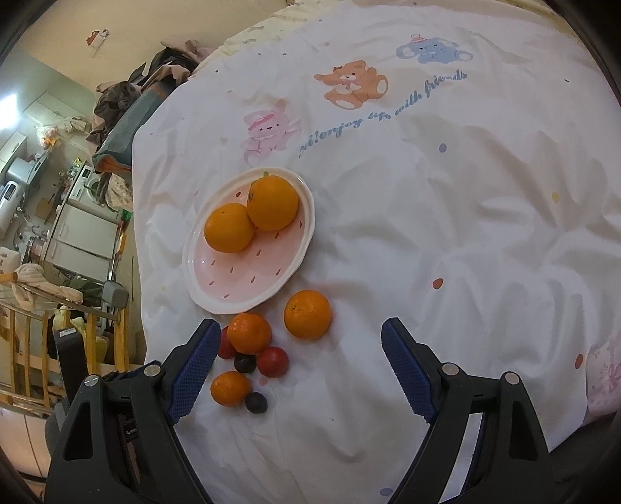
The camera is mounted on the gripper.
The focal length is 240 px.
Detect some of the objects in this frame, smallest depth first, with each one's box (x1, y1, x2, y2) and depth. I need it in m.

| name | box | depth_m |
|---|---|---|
| orange fruit | [283, 290, 332, 340] | 0.197 |
| orange fruit | [210, 371, 252, 407] | 0.205 |
| dark blue round fruit | [245, 392, 268, 414] | 0.205 |
| red round fruit | [257, 346, 289, 378] | 0.207 |
| orange fruit | [227, 313, 271, 355] | 0.214 |
| dark blue round fruit | [234, 354, 257, 374] | 0.228 |
| red round fruit | [217, 326, 238, 360] | 0.234 |
| orange fruit | [246, 175, 299, 231] | 0.245 |
| orange fruit | [203, 202, 255, 253] | 0.260 |
| pink plate | [183, 167, 315, 314] | 0.290 |

